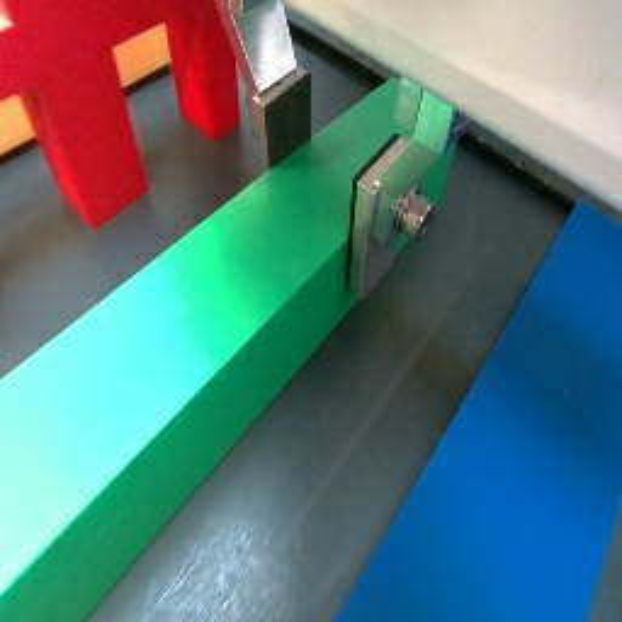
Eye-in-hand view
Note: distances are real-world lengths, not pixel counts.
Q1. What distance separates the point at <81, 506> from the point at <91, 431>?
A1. 1.4 cm

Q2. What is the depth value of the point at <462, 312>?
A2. 16.0 cm

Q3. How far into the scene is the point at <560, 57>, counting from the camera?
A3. 5.4 cm

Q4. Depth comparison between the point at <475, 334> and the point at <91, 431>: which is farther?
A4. the point at <475, 334>

